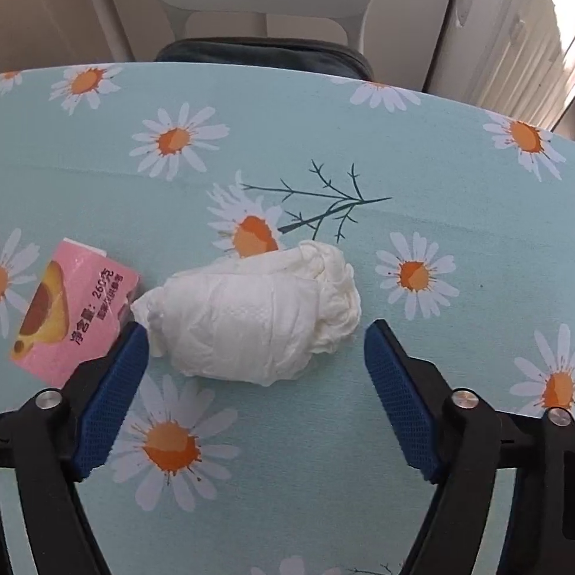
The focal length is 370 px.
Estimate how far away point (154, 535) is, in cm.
11.1
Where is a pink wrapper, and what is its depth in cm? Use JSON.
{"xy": [73, 321], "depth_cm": 13.1}
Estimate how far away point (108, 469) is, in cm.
12.5
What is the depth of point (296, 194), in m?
0.174
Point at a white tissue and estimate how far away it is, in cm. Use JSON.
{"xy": [253, 318], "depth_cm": 11.0}
